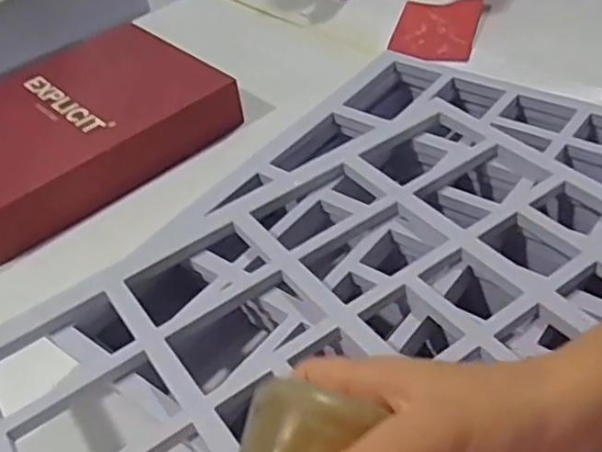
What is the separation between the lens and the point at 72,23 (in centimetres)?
88.2

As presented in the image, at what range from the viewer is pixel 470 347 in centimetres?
36.8

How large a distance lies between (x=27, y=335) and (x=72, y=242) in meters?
0.20

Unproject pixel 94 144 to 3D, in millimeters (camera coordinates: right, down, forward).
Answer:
(-199, -78, 627)

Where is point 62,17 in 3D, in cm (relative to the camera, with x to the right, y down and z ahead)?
(-31.5, -27.4, 87.1)

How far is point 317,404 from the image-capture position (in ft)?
0.80

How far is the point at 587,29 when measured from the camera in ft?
2.49

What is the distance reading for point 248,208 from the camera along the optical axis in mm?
486

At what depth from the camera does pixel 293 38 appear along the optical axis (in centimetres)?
90.0

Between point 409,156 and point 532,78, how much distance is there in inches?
9.16

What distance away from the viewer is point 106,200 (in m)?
0.64

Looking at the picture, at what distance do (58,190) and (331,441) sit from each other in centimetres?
45.7

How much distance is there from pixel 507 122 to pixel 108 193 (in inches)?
15.03

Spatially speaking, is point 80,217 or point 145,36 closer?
point 80,217

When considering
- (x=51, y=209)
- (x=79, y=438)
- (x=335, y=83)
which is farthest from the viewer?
(x=335, y=83)

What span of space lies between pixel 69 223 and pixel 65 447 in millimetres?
251

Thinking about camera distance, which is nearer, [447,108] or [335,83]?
[447,108]

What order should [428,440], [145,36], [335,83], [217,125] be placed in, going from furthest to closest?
[335,83] > [145,36] > [217,125] > [428,440]

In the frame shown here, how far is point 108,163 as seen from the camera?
624mm

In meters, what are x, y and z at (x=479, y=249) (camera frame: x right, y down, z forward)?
(0.118, 0.016, 0.421)

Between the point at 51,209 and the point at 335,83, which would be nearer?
the point at 51,209

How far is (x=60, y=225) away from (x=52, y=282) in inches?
2.60

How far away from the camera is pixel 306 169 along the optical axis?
524 mm
